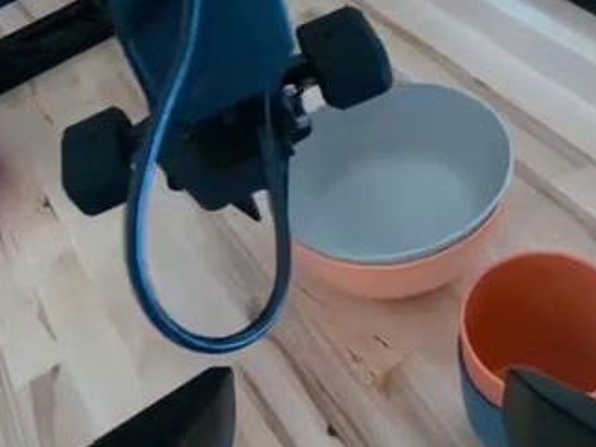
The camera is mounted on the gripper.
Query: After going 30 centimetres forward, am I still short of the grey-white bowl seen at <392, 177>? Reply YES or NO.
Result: YES
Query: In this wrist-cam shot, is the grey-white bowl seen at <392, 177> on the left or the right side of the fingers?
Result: right
